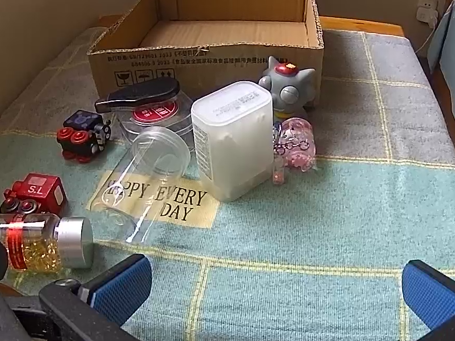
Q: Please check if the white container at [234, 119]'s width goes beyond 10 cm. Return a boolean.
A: false
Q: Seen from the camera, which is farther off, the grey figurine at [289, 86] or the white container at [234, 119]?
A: grey figurine
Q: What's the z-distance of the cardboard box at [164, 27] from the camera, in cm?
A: 57.3
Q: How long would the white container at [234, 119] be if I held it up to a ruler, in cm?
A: 9.3
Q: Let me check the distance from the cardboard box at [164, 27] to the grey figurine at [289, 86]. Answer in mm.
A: 318
